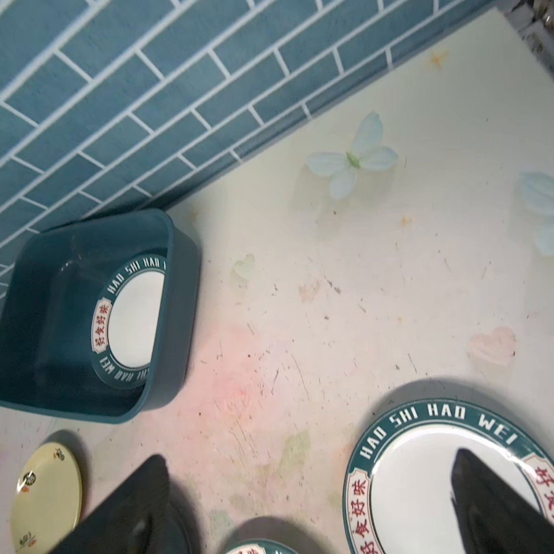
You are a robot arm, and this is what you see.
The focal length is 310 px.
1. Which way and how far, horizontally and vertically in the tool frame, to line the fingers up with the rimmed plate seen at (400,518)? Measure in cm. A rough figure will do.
Right 9 cm / down 22 cm.
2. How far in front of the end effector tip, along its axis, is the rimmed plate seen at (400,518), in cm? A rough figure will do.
10 cm.
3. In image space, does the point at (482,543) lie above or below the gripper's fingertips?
Below.
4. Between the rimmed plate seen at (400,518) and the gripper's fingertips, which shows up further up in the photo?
The gripper's fingertips.
